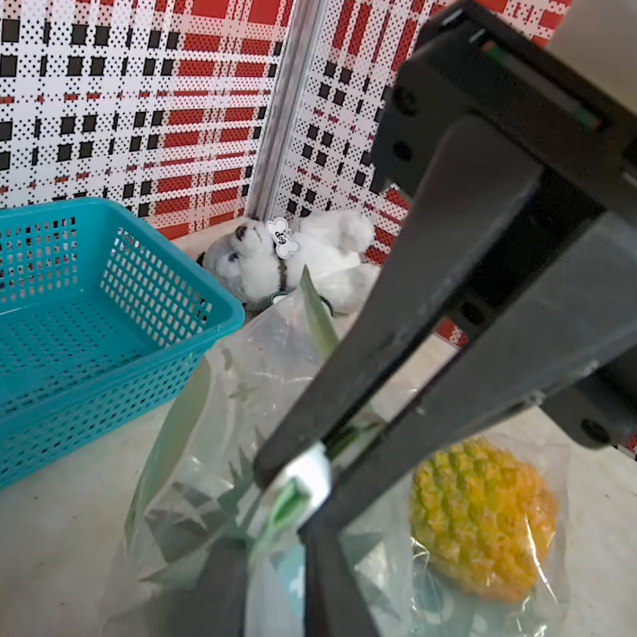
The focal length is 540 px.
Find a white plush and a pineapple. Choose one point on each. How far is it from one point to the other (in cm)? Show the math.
White plush: at (320, 245), depth ≈ 71.4 cm
Pineapple: at (481, 499), depth ≈ 43.4 cm
Gap in the image plane ≈ 22.0 cm
Depth gap = 71.4 - 43.4 = 28.0 cm
Distance = √(gap in the image plane² + depth gap²) = √(22.0² + 28.0²) = 35.6 cm
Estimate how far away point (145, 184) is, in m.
0.801
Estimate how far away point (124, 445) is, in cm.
50.2
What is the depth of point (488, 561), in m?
0.418
